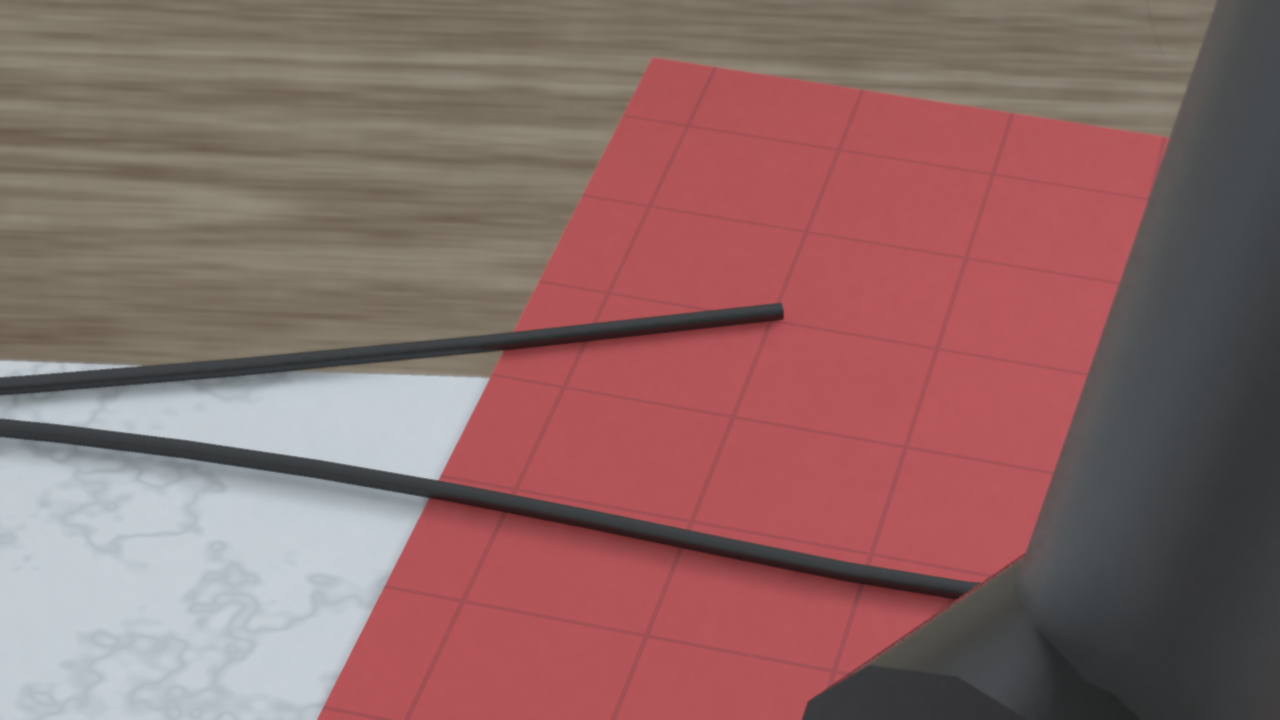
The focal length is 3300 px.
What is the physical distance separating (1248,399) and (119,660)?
27.7cm

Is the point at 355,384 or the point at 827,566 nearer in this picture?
the point at 827,566

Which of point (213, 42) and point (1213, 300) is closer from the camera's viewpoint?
point (1213, 300)

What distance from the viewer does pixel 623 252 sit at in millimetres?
613

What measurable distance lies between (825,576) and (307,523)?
0.086 metres

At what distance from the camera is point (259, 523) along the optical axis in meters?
0.545

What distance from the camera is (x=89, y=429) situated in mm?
558

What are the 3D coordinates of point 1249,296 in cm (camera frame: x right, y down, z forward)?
(5.0, -0.5, 27.2)

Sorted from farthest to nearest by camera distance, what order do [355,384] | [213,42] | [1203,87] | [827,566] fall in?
[213,42], [355,384], [827,566], [1203,87]

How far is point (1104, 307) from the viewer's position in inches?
23.73

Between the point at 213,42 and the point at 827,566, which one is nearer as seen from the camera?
the point at 827,566

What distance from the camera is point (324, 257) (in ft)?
3.288

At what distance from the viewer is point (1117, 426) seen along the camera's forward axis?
11.53 inches

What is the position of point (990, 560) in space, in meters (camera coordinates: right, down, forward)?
(0.058, 0.033, 0.542)

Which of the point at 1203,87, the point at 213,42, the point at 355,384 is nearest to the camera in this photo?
the point at 1203,87

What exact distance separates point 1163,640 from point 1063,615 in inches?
0.50

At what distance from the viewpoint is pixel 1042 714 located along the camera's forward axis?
0.991 ft

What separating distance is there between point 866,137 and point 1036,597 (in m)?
0.343

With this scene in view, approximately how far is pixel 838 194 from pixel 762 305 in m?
0.046

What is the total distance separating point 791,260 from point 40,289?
45.2 cm

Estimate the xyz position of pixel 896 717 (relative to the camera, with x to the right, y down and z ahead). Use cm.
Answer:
(2.5, 3.4, 31.5)

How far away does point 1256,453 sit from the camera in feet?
0.918

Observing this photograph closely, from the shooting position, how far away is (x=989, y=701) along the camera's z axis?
304mm
